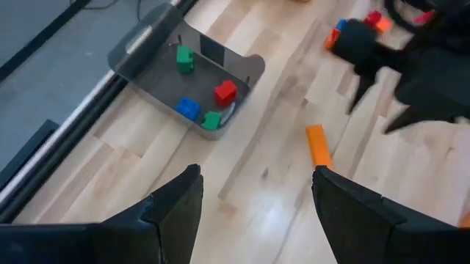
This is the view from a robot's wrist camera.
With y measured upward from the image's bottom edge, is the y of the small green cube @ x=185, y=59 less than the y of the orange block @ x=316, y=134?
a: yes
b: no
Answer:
b
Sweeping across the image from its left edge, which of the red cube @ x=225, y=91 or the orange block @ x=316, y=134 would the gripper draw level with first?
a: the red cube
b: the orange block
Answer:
a
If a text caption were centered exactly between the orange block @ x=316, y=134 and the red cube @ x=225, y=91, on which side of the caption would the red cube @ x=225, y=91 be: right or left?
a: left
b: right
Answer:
a
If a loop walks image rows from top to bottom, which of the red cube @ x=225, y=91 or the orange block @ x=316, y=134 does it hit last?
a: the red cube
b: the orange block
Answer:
b
